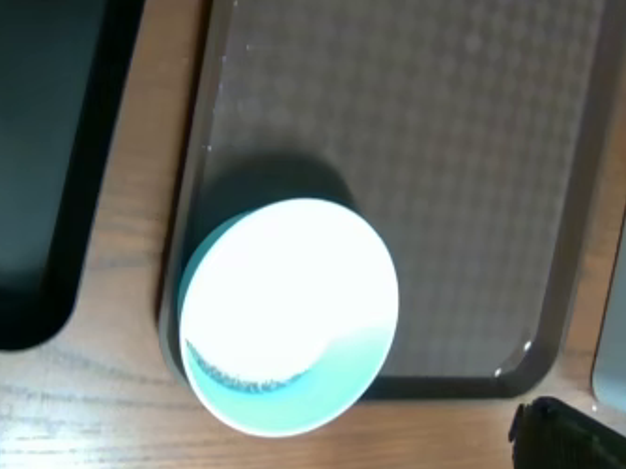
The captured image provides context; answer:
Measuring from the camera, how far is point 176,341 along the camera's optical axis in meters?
0.309

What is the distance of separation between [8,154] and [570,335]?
16.14 inches

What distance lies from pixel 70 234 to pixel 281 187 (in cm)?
11.7

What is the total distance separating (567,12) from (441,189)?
0.155m

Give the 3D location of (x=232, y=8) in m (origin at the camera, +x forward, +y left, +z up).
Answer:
(0.306, 0.042, 0.116)

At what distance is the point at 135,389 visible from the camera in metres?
0.314

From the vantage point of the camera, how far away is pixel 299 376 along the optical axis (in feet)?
1.128

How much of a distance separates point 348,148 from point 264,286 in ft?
0.310

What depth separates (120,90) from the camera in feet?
0.863

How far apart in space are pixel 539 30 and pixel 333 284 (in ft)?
0.738

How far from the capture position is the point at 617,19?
0.445m

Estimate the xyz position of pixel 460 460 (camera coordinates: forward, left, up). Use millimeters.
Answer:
(442, -102, -159)

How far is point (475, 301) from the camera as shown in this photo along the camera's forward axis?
1.388 ft

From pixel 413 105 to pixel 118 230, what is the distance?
191 millimetres

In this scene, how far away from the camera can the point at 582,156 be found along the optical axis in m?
0.446

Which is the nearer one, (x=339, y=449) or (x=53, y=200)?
(x=53, y=200)

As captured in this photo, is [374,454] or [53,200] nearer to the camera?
[53,200]

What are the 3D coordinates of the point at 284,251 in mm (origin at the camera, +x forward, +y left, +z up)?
(328, 16, -9)

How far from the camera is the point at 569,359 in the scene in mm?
481

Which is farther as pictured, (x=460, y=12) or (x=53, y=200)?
(x=460, y=12)

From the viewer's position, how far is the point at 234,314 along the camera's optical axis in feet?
1.057

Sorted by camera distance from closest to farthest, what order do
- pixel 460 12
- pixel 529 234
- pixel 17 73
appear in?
pixel 17 73
pixel 460 12
pixel 529 234

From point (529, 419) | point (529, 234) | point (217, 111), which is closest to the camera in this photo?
point (529, 419)
